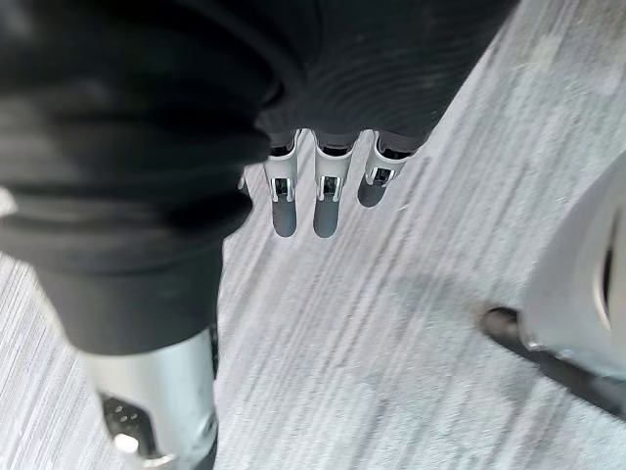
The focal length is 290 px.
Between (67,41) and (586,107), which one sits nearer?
(67,41)

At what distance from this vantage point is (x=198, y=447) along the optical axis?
0.197 feet

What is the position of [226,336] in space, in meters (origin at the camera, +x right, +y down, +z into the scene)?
(-0.189, 0.218, 0.710)

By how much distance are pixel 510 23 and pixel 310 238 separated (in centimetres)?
54.7

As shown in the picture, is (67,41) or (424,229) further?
(424,229)

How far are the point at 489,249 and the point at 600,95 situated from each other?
0.293 meters

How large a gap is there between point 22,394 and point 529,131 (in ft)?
5.832

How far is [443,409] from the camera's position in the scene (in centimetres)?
48.2

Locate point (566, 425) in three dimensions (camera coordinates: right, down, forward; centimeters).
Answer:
(37.2, 25.6, 41.2)

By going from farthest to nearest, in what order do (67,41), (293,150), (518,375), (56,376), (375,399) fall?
(56,376) → (375,399) → (518,375) → (293,150) → (67,41)

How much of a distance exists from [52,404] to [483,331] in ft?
4.378

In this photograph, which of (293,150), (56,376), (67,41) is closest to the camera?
(67,41)

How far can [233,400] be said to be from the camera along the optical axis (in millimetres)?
668

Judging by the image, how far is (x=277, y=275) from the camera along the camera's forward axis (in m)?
0.673

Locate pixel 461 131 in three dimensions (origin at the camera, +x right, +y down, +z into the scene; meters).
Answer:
(0.287, -0.209, 0.545)

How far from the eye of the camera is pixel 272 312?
0.661 meters

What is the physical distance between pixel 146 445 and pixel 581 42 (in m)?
0.750

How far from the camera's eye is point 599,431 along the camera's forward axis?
0.395m

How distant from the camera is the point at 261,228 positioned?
72.0 cm

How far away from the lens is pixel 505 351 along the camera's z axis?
0.460 m

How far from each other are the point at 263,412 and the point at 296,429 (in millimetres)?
83

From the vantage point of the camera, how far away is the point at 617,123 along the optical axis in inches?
17.36

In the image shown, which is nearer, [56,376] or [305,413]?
[305,413]
